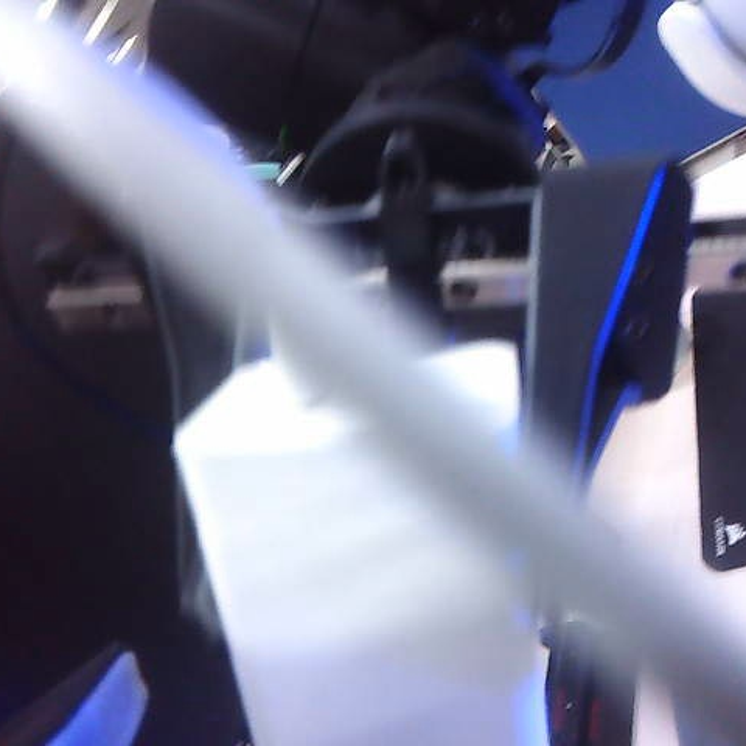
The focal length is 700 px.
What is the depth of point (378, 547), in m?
0.088
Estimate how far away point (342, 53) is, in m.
0.195
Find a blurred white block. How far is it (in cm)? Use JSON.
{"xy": [364, 544], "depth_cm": 8.8}
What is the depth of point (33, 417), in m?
0.342
